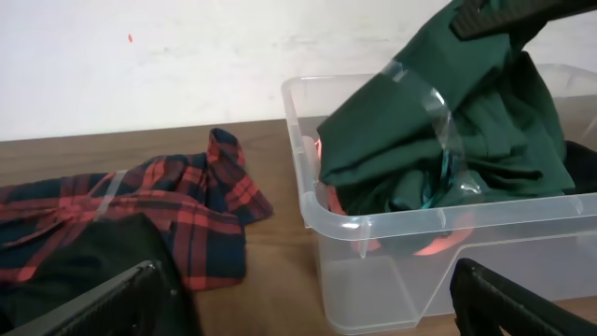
Input: If an object at the centre and the dark garment located at (121, 243) were listed from left to right, would the dark garment located at (121, 243) be listed before or after the centre object?
Output: before
Input: Suppose the dark garment located at (121, 243) gets bumped rightward in the photo. Does that move it toward the centre?
Output: yes
Input: Which thirds line could the green garment located at (403, 164) reach without crossing the centre of the frame: left or right?
Output: right
